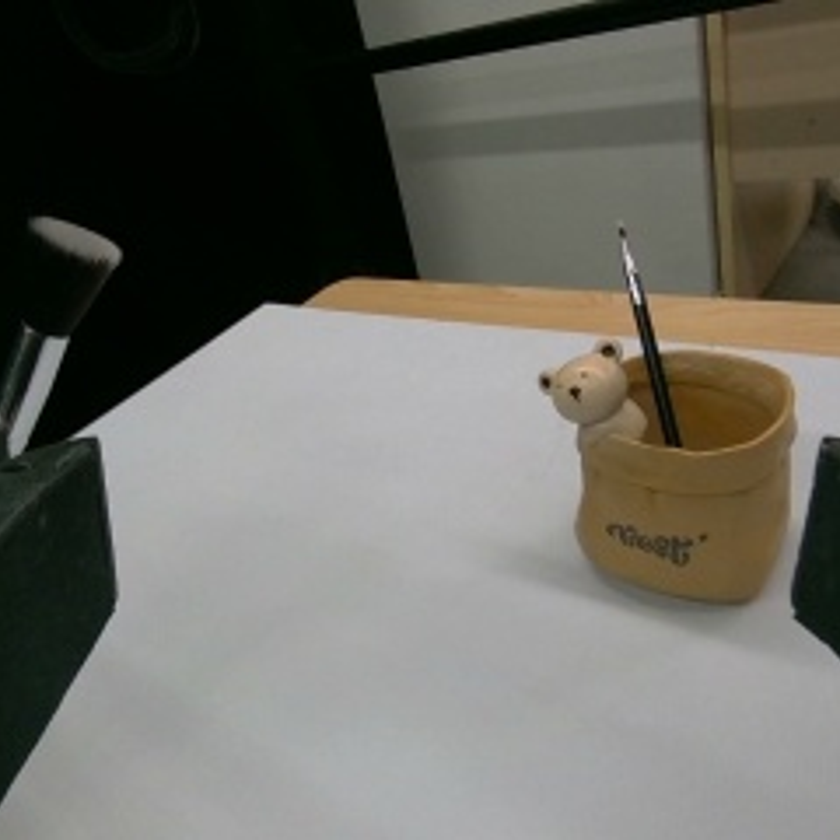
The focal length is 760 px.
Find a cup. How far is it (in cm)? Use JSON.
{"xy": [687, 488], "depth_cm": 26.5}
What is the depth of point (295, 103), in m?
1.513
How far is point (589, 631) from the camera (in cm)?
30.2
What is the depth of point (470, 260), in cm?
184.1
